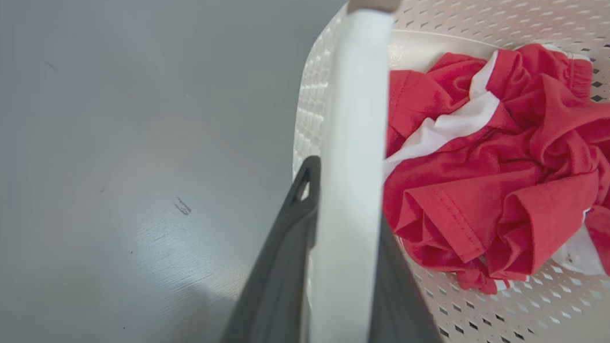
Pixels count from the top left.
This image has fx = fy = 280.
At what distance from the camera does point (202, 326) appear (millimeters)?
I'd say 229 millimeters.

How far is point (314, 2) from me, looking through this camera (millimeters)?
Around 183 millimeters.

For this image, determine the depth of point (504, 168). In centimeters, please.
Around 17.0 centimeters.

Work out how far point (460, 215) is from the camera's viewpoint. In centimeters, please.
The camera is 16.7 centimeters from point (460, 215).

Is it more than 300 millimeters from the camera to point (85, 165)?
No.

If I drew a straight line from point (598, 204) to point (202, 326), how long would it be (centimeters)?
Looks like 29.4 centimeters.

